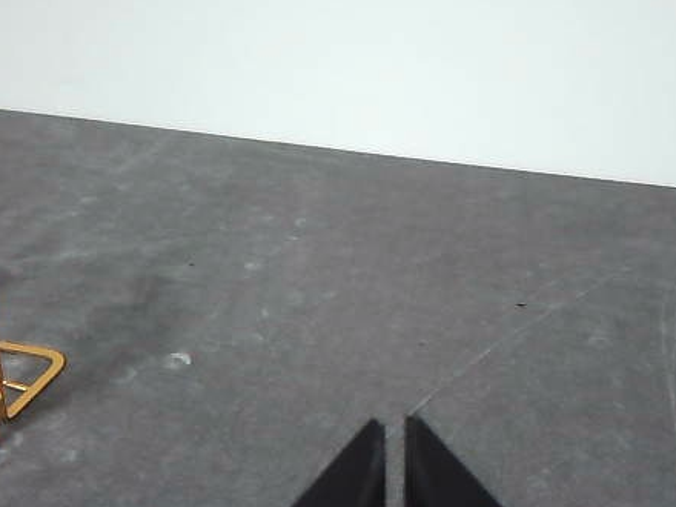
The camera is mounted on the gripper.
How far is the surface at (469, 105) from where the picture was taken in centimeters? roughly 70.5 centimeters
How far is the surface at (670, 42) from where the picture was taken in centimeters? roughly 65.1 centimeters
How far is the surface at (578, 337) from where the picture was taken in centimeters? roughly 42.8 centimeters
How far is the surface at (238, 351) from where the picture was taken in centimeters? roughly 39.4 centimeters
